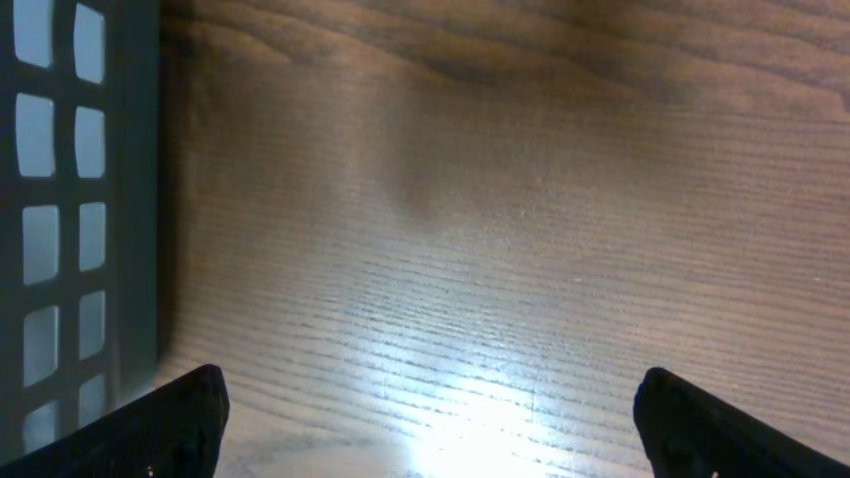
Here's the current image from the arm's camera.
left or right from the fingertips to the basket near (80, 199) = Left
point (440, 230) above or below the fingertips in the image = Above
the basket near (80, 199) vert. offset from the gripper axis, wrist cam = Up: 1.4 centimetres
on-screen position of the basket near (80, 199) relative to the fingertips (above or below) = Above
